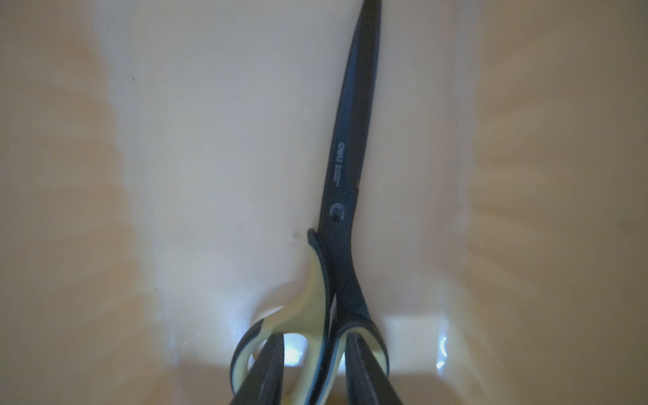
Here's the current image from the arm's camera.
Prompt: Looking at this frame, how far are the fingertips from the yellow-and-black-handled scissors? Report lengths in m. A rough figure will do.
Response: 0.01

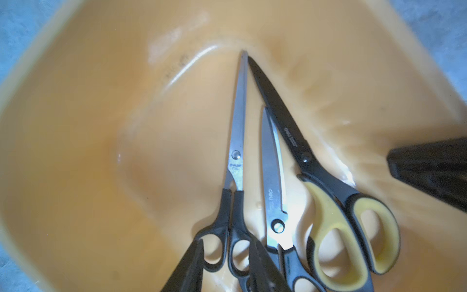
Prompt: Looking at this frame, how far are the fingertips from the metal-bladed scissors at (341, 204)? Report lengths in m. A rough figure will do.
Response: 0.09

